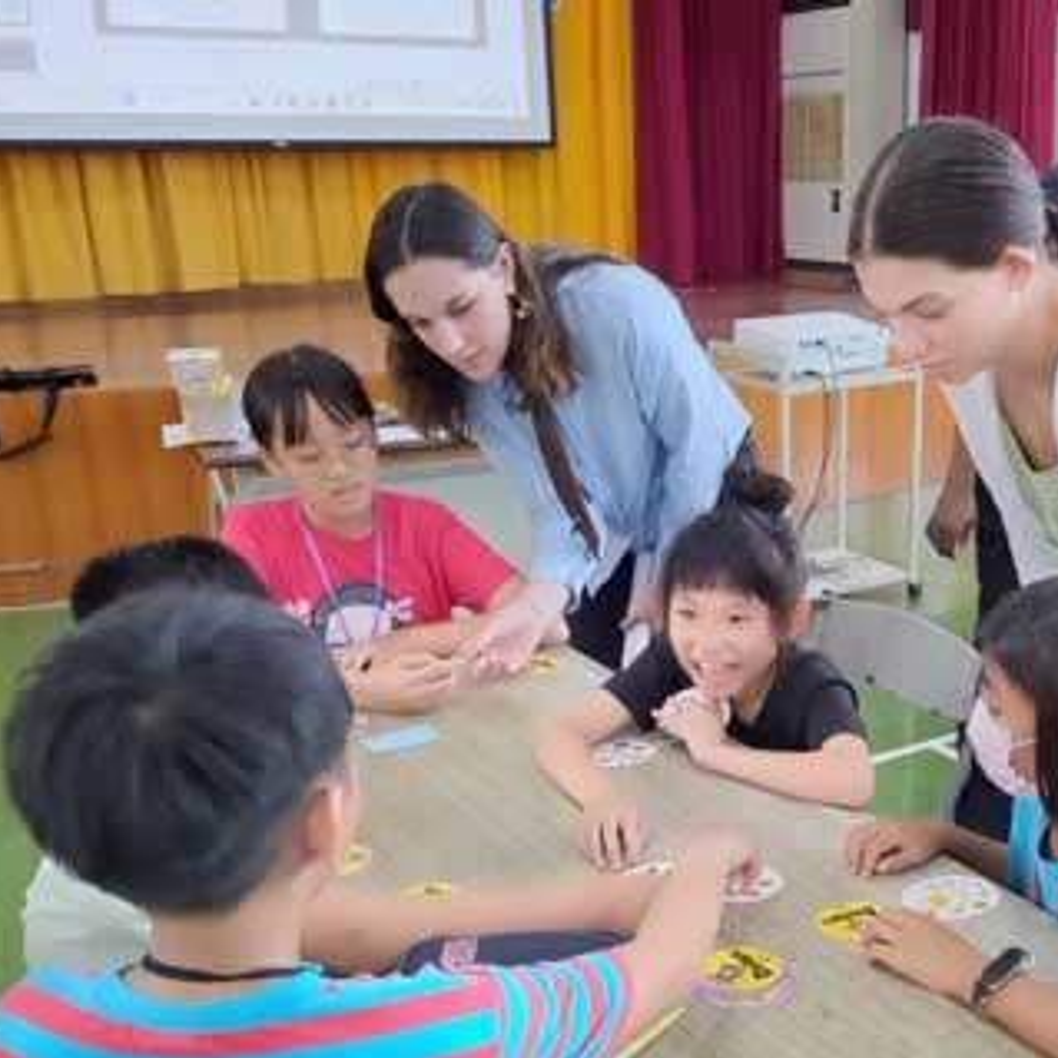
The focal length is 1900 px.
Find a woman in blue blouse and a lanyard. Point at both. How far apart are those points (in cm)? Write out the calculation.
Woman in blue blouse: pixel (555, 402), depth ≈ 272.4 cm
Lanyard: pixel (330, 578), depth ≈ 284.9 cm
Gap in the image plane ≈ 42.7 cm
Depth gap = 284.9 - 272.4 = 12.5 cm
Total distance = √(gap in the image plane² + depth gap²) = √(42.7² + 12.5²) = 44.5 cm
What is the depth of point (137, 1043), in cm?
148.2
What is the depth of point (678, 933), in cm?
178.9
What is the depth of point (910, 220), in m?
1.964
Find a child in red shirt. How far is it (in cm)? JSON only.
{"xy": [359, 538], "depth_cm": 287.3}
